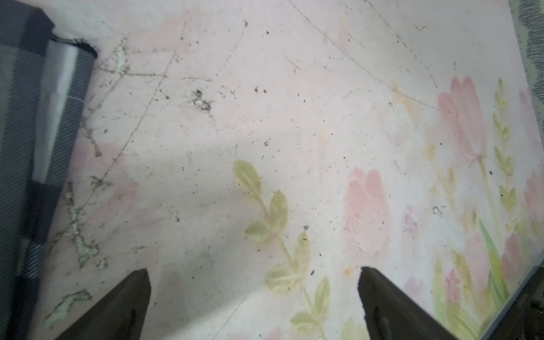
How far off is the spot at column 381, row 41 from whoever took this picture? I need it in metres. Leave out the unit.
0.213
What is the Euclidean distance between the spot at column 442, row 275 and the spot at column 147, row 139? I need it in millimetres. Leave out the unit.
280
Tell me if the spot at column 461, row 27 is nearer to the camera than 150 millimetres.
no
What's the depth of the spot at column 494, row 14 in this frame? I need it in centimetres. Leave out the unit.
35.4
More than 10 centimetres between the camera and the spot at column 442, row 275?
yes
